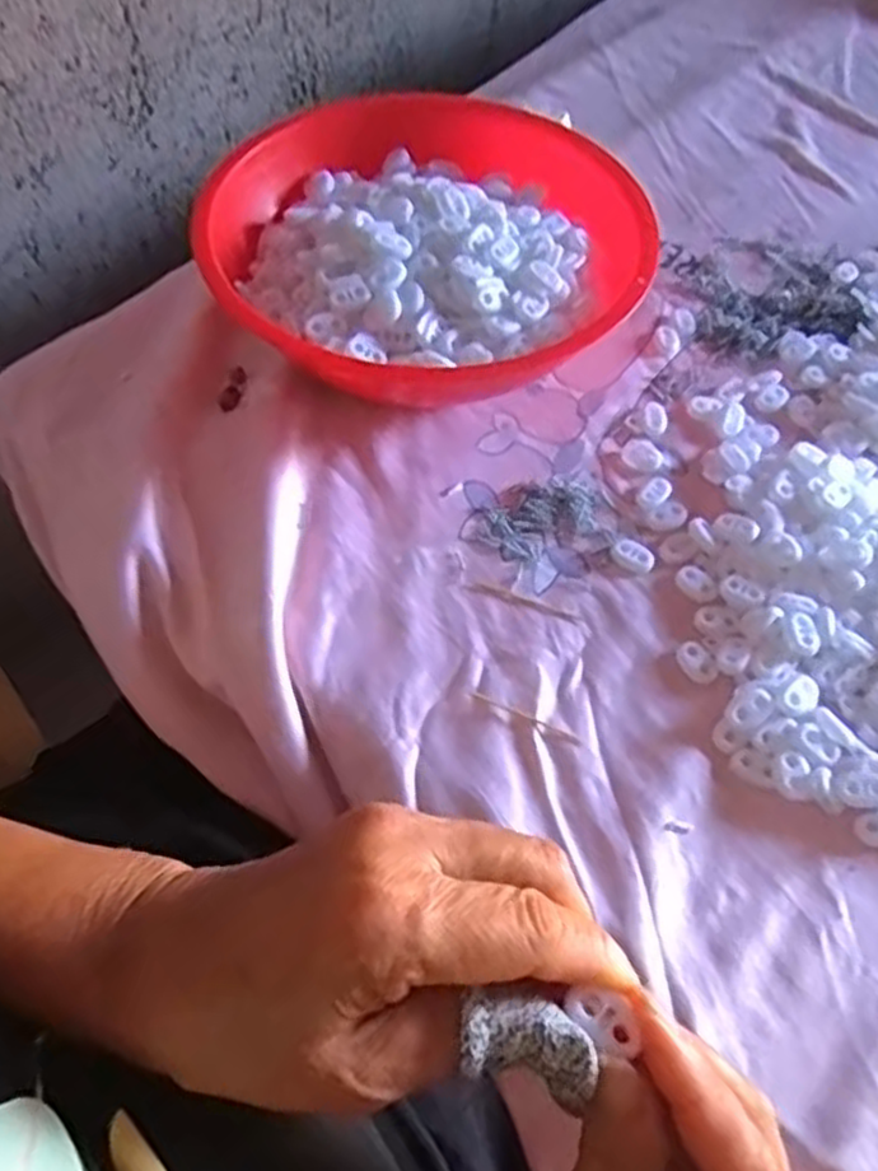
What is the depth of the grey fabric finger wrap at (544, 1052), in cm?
23.2
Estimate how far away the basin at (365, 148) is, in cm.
53.2
